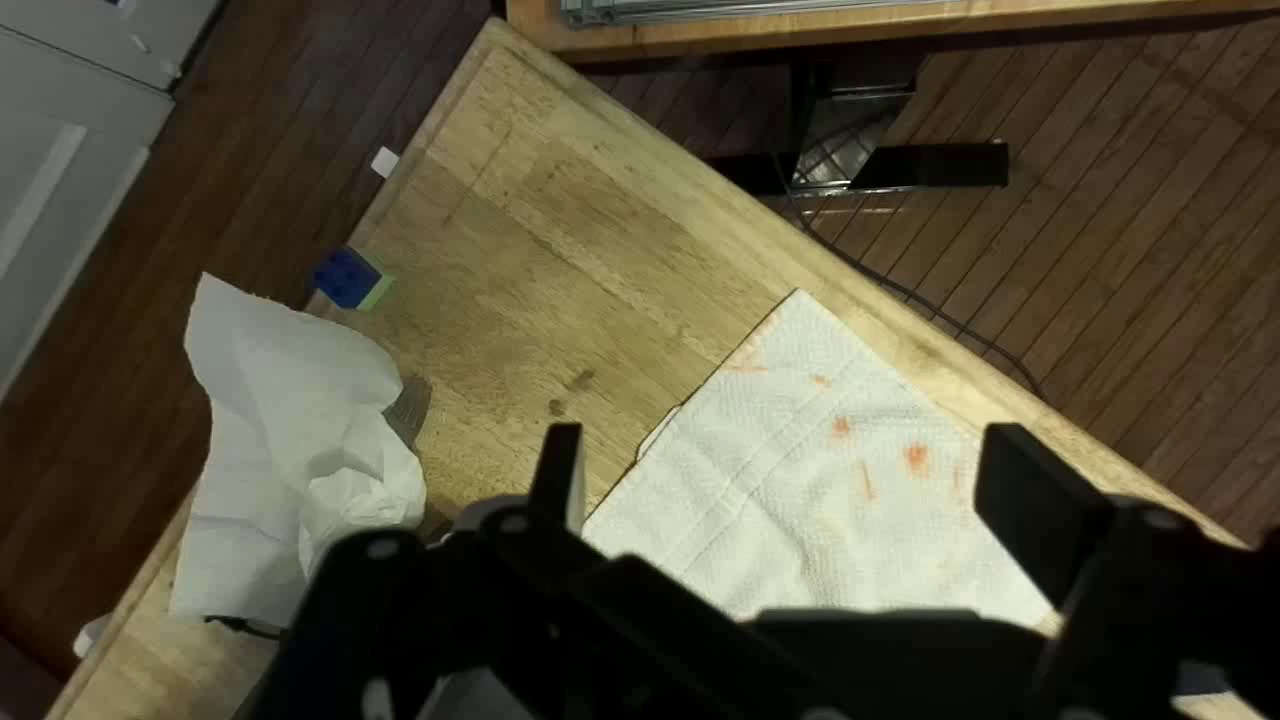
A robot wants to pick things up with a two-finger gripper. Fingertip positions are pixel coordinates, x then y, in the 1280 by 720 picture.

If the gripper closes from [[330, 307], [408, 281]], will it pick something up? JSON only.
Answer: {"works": false, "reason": "blocked"}

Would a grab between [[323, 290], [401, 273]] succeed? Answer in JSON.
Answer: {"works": false, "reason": "blocked"}

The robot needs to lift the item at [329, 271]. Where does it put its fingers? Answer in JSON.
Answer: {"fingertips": [[322, 241], [399, 322]]}

